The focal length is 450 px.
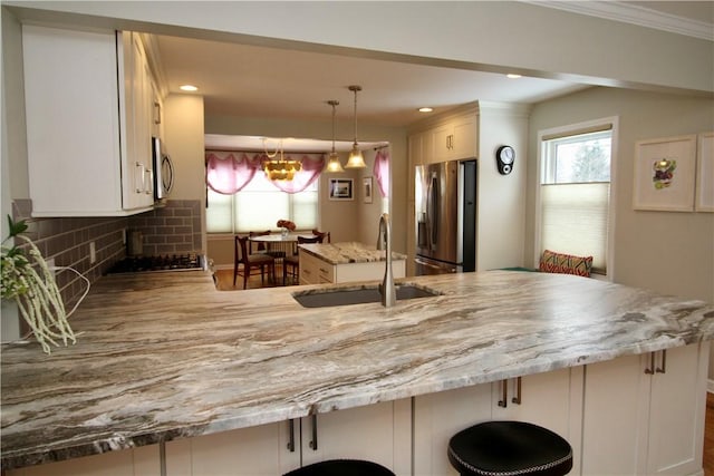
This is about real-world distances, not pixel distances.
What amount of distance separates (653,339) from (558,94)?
3.16 metres

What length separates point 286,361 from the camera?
1298mm

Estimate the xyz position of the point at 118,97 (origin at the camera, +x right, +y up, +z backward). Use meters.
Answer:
(-0.89, 0.53, -1.69)

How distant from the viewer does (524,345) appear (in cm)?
147

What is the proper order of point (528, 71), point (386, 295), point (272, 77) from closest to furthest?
point (386, 295) → point (528, 71) → point (272, 77)

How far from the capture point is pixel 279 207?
9.03 m

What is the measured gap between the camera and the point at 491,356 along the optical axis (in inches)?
54.0

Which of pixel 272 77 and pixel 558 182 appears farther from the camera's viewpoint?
pixel 558 182

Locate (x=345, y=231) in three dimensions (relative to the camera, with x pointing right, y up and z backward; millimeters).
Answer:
(-246, 141, -9477)

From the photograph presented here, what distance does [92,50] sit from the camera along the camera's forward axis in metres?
1.63

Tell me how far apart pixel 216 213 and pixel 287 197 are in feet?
4.56

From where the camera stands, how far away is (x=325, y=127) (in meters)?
5.45

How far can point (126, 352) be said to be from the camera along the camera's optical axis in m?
1.35

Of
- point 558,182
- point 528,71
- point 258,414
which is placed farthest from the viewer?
point 558,182

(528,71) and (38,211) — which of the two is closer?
(38,211)

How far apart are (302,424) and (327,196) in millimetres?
8065

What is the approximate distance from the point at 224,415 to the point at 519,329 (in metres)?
1.08

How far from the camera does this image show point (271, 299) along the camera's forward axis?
205 centimetres

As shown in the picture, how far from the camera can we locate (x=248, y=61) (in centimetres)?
316

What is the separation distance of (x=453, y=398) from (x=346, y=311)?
527 mm

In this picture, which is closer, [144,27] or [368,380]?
[368,380]

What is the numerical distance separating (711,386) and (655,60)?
2279 millimetres

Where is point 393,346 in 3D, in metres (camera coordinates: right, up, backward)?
(0.12, -0.35, -1.44)
